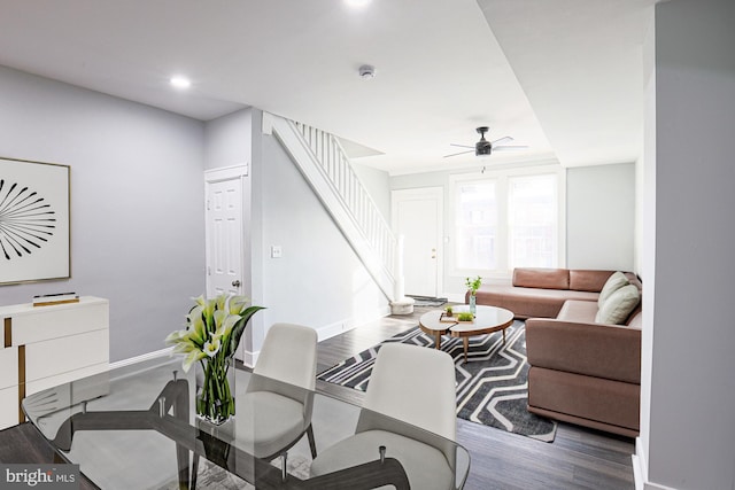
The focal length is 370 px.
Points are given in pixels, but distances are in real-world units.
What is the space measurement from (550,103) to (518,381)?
2.33m

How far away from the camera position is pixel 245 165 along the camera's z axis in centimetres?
358

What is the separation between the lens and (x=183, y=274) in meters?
3.84

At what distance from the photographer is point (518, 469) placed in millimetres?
1991

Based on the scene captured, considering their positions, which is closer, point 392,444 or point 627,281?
point 392,444

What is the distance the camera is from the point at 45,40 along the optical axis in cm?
236

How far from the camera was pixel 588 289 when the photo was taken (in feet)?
17.6

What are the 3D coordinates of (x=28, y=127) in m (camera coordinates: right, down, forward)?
(-2.63, -0.91, 2.84)

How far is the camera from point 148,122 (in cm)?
356

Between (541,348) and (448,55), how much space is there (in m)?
2.11

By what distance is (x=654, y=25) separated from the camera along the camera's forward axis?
1.68m

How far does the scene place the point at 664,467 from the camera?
1.67 m

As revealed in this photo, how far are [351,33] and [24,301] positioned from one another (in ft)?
10.4

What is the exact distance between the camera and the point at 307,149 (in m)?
4.16

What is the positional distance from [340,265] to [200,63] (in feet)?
9.33

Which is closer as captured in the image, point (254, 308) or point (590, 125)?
point (254, 308)

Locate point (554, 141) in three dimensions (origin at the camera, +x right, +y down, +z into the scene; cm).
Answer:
(214, -118, 419)

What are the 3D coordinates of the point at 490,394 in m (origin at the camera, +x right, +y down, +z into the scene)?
(0.98, 1.19, 2.92)

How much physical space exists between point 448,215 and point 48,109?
5690 millimetres

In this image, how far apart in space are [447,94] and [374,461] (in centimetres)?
297

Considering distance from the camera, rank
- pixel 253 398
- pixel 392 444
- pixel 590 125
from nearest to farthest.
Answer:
pixel 392 444 < pixel 253 398 < pixel 590 125

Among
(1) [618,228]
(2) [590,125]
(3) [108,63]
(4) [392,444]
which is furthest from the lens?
(1) [618,228]

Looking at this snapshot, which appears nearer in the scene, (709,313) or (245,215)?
(709,313)
